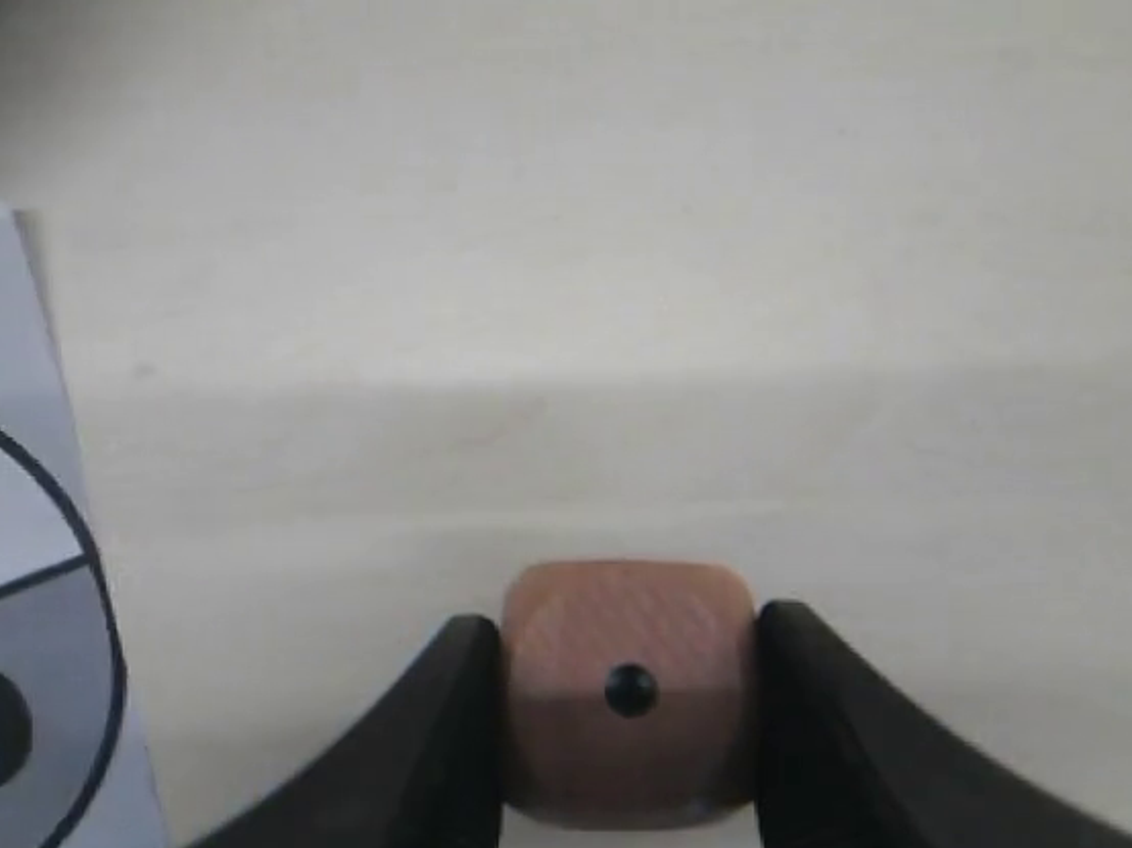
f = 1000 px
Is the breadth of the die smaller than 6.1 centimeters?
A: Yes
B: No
A: Yes
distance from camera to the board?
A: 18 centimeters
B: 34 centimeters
A: 18 centimeters
